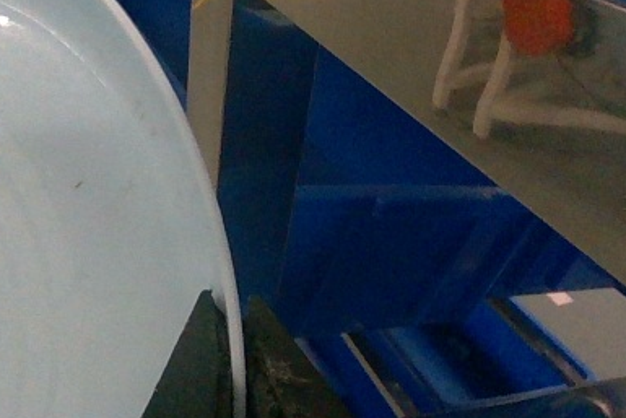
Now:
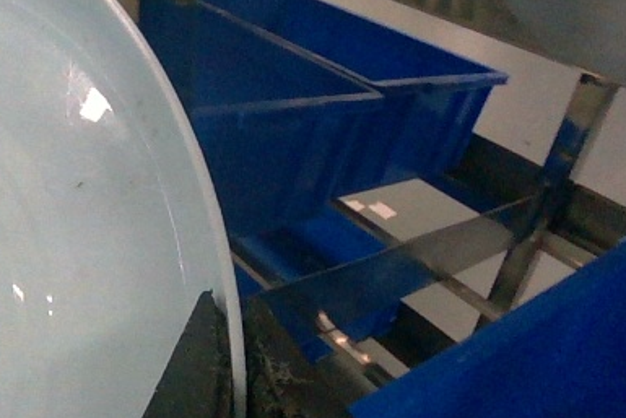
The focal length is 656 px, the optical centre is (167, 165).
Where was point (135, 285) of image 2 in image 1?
moved
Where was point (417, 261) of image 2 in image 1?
[590, 407]
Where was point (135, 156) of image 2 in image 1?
moved
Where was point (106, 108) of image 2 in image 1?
moved
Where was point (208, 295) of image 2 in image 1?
on the gripper
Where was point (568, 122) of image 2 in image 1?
out of view
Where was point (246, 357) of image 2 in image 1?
on the gripper
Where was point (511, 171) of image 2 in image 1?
out of view
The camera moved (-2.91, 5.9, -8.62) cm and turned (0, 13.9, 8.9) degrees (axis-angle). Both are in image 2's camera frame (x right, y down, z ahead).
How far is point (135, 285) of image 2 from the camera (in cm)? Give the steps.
Same point in image 1: it moved, so can't triangulate
Estimated depth: about 11.0 cm
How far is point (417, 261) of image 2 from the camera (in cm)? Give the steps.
Same point in image 1: (590, 407)
Lens distortion: small
Corrected for the turn = (590, 407) rotated by (0, -13.9, -8.9) degrees = (419, 330)
Parallax in y = 330 - 261 = 69 px
Pixels from centre = 330 - 165 = 165 px
Depth = (focal length * move down - pixels from centre * move ahead) / parallax = (656 * 5.9 - 165 * (-8.62)) / 69 = (3870.4 - (-1422.3)) / 69 = 5292.7 / 69 = 76.7 cm
